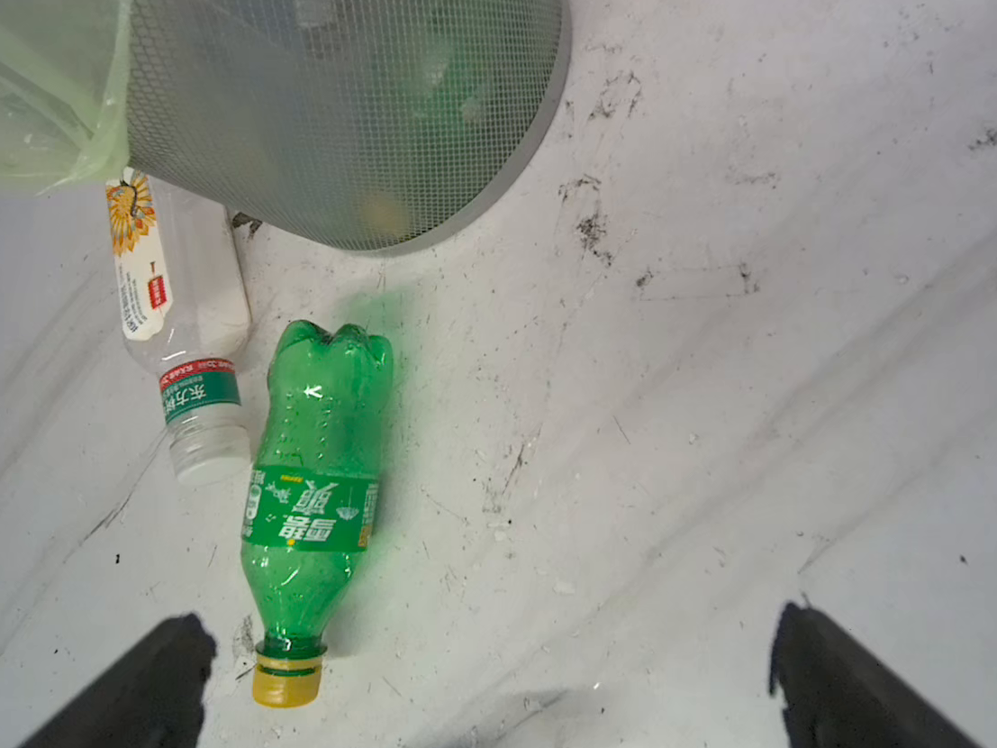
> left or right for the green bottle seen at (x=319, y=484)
That's left.
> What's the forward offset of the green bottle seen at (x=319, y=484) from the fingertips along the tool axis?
Around 14.9 centimeters to go.
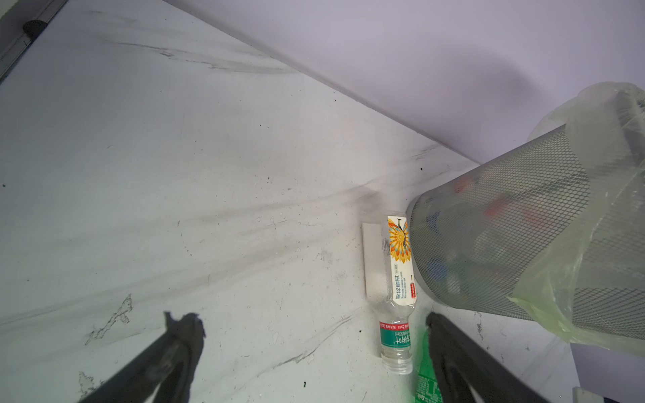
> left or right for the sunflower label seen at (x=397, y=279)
That's right.
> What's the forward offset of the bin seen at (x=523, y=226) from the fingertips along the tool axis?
Around 15.0 centimeters to go.
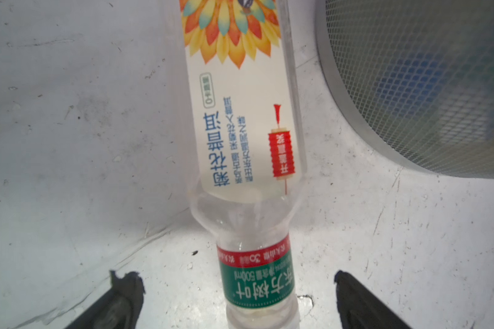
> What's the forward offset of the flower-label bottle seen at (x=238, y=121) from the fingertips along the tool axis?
Around 1.9 centimeters to go.
